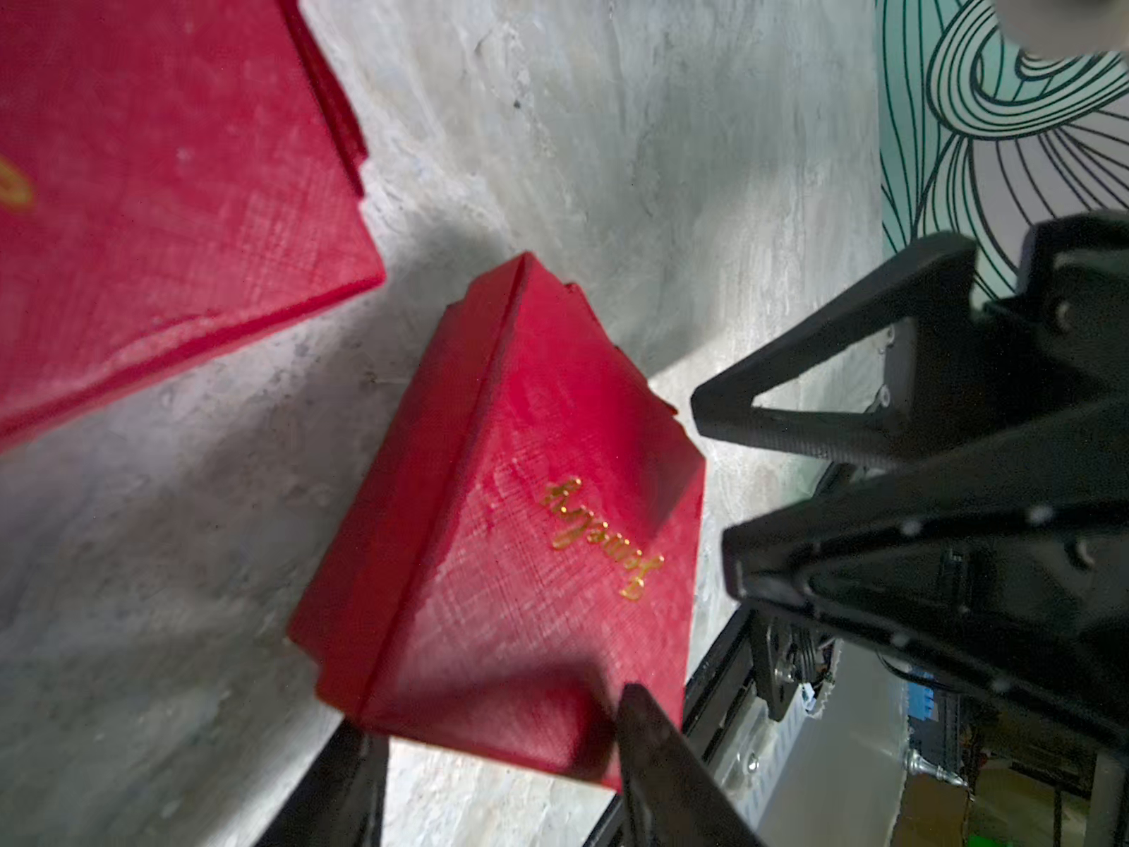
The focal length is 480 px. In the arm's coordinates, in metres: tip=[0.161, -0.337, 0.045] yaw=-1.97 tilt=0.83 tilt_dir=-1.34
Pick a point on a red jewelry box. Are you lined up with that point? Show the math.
Red jewelry box: at (499, 595)
Going straight down, the gripper lands at: (502, 701)
Offset right in the picture ~ -0.006 m
Offset up in the picture ~ 0.022 m
Picture right, in the arm's axes = (cos(yaw), sin(yaw)) = (cos(-1.97), sin(-1.97)) = (-0.389, -0.921)
Picture up, in the arm's axes = (-sin(yaw), cos(yaw)) = (0.921, -0.389)
Move = offset right * picture right + offset up * picture up = -0.006 * (-0.389, -0.921) + 0.022 * (0.921, -0.389) = (0.023, -0.003) m
Goal = tip + move = (0.161, -0.337) + (0.023, -0.003) = (0.184, -0.340) m
Length of the move = sqrt(0.023**2 + (-0.003)**2) = 0.023 m
Lined up (within 0.02 m)? 0.023 >= 0.02, so no
